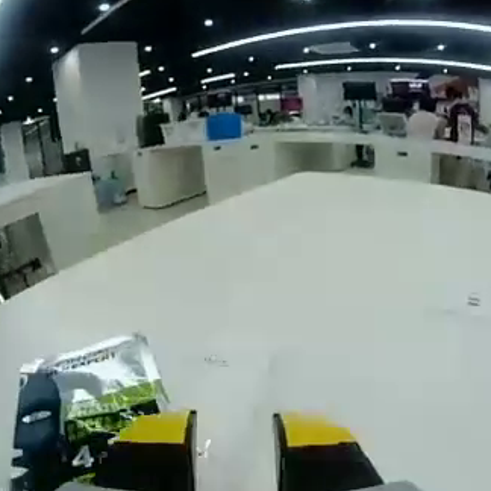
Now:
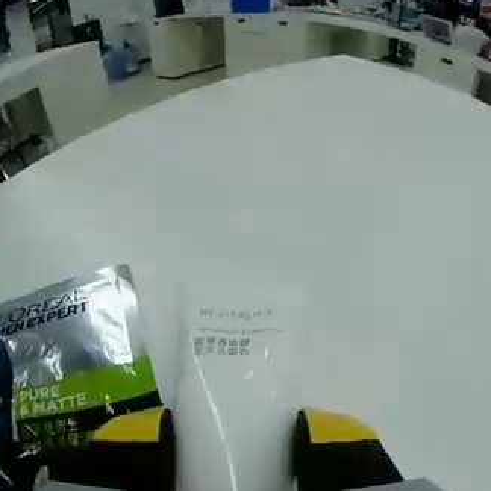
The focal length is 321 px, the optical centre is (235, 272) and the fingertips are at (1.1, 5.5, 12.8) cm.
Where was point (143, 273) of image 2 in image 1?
[154, 341]
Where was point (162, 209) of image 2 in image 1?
[164, 302]
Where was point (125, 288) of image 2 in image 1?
[142, 345]
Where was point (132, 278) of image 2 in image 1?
[147, 341]
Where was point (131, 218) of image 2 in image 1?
[142, 307]
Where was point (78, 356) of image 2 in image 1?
[111, 383]
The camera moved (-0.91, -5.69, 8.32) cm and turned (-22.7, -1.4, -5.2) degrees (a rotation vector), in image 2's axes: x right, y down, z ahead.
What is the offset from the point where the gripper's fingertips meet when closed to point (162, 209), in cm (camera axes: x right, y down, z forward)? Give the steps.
In image 1: (164, 302)
Lens distortion: small
Without the rotation = (164, 302) rotated by (22.7, 1.4, 5.2) degrees = (173, 165)
Disparity in y = 165 − 209 = -44 px
Pixels from centre = 165 − 272 = -107 px
Depth = (focal length × move down − pixels from centre × move ahead) ÷ disparity = (321 × (-5.69) − (-107) × 8.32) ÷ (-44) = (-1826.49 − (-890.24)) ÷ (-44) = -936.25 ÷ (-44) = 21.3 cm
Right of the camera ≈ -5.0 cm
Down from the camera ≈ -4.3 cm
From the fingertips = (right, down, depth) − fingertips = (-5.0, -4.3, 21.3) − (1.1, 5.5, 12.8) = (-6.1, -9.8, 8.5) cm
Would the fingertips close on that exact spot? no
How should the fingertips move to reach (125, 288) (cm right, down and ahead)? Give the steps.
In image 1: (142, 345)
Lens distortion: small
Without the rotation = (142, 345) rotated by (22.7, 1.4, 5.2) degrees = (151, 208)
Disparity in y = 208 − 288 = -80 px
Pixels from centre = 208 − 272 = -64 px
Depth = (focal length × move down − pixels from centre × move ahead) ÷ disparity = (321 × (-5.69) − (-64) × 8.32) ÷ (-80) = (-1826.49 − (-532.48)) ÷ (-80) = -1294.01 ÷ (-80) = 16.2 cm
Right of the camera ≈ -5.8 cm
Down from the camera ≈ 0.9 cm
From the fingertips = (right, down, depth) − fingertips = (-5.8, 0.9, 16.2) − (1.1, 5.5, 12.8) = (-6.9, -4.6, 3.4) cm
Would the fingertips close on that exact spot? no
